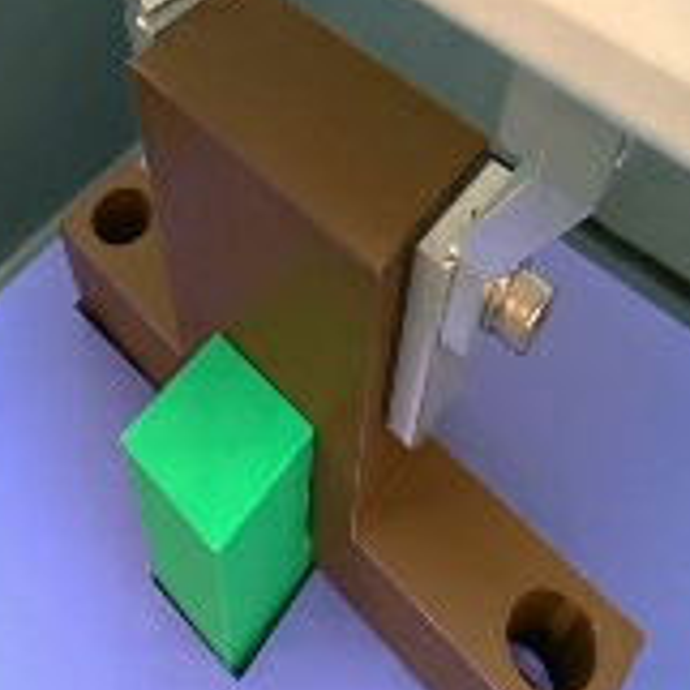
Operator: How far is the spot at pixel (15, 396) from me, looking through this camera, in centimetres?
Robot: I'd estimate 20.2 centimetres.
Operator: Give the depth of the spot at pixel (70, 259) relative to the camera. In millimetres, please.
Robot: 210 millimetres.
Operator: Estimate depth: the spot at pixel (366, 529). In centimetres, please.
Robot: About 16.1 centimetres.
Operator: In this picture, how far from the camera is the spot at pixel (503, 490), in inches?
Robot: The depth is 8.0 inches.
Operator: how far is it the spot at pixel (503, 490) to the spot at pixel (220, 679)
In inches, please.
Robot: ~3.7 inches
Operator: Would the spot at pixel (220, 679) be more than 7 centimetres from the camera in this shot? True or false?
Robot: true
